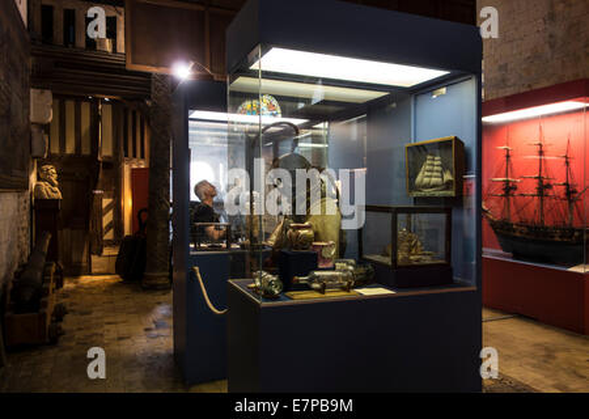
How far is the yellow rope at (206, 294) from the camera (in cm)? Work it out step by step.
Endpoints: (192, 267), (225, 314)
Actual size ≈ 44.1 cm
Apparent size = sqrt((225 - 192)^2 + (314 - 267)^2) = 57 px
Focal length ≈ 460 px
Depth = focal length * actual size / apparent size = 460 * 44.1 / 57 = 355.9 cm
